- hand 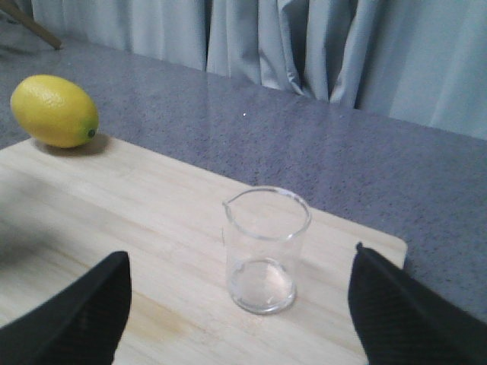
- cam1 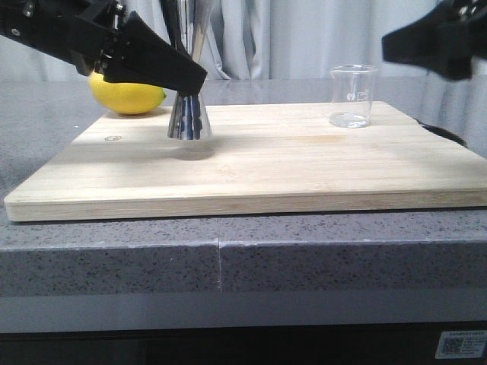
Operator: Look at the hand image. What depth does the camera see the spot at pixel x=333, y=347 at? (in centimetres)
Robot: I'd say 20.7 centimetres.
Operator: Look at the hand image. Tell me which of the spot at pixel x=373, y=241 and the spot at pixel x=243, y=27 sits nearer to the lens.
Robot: The spot at pixel x=373, y=241 sits closer.
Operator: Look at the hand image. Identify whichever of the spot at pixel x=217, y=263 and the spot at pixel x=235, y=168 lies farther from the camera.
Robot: It's the spot at pixel x=235, y=168.
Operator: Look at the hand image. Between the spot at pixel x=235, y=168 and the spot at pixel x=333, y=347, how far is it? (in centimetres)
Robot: They're about 22.9 centimetres apart.
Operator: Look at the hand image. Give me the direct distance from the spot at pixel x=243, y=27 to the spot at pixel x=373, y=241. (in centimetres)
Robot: Around 45.6 centimetres, point to point.
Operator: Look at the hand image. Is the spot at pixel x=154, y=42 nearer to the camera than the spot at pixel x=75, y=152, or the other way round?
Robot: The spot at pixel x=75, y=152, it seems.
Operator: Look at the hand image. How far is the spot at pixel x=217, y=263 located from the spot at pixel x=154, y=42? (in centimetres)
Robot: About 60.9 centimetres.
